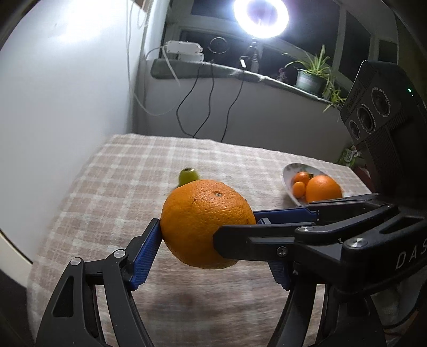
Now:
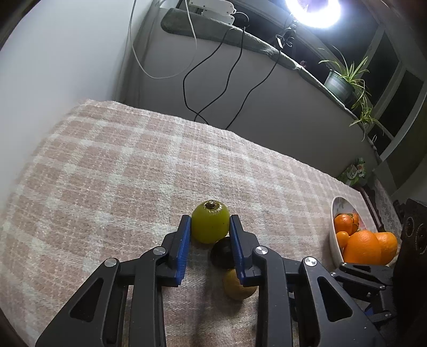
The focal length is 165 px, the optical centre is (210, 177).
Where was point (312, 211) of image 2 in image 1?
[274, 177]
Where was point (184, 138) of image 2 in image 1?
[177, 147]
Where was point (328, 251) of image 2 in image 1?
[292, 201]
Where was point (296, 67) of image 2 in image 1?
[260, 79]
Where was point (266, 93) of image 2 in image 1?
[243, 106]
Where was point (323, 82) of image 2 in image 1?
[294, 82]
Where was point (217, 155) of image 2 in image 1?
[197, 153]
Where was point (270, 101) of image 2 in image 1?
[248, 112]
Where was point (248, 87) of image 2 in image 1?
[226, 106]
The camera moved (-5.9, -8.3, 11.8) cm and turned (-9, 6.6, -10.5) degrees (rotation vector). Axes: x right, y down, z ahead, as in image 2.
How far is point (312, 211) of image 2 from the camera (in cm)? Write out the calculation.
Match in image 1: (274, 177)
Lens distortion: too large to triangulate
Depth by eye: about 21.4 cm
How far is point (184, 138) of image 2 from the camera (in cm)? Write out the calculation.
Match in image 1: (177, 147)
Lens distortion: small
Corrected for the turn = (177, 147) rotated by (9, -6.6, 10.5) degrees = (164, 110)
Shift in y = 110 - 138 = -28 px
Pixels from centre = 110 - 177 = -67 px
Depth = (focal length * move down - pixels from centre * move ahead) / shift = (165 * (-8.3) - (-67) * 11.8) / (-28) = (-1369.5 - (-790.6)) / (-28) = -578.9 / (-28) = 20.7 cm
